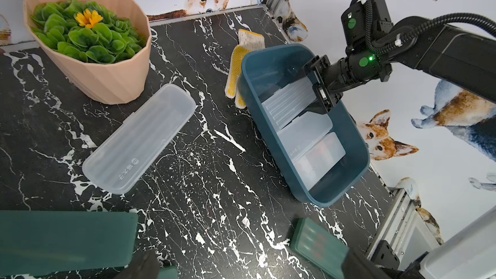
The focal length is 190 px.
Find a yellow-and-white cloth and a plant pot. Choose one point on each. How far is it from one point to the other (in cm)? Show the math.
Yellow-and-white cloth: pixel (250, 40), depth: about 52.9 cm
Plant pot: pixel (113, 83), depth: about 28.0 cm
Difference in the image plane: about 27.7 cm
Depth difference = 52.9 - 28.0 = 24.9 cm
Total distance = sqrt(difference in the image plane^2 + depth difference^2) = sqrt(27.7^2 + 24.9^2) = 37.2 cm
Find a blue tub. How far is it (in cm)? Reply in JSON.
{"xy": [271, 66], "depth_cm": 49.2}
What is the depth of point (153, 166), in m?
0.344
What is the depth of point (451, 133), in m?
0.476
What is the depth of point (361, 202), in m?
0.527
